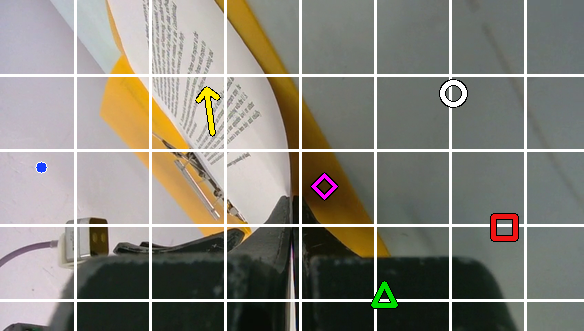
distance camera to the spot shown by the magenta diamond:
0.123 meters
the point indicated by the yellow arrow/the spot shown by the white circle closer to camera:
the spot shown by the white circle
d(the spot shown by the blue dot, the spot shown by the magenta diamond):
0.654 meters
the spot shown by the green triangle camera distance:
0.032 meters
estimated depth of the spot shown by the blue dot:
0.555 meters
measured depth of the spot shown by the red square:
0.063 meters
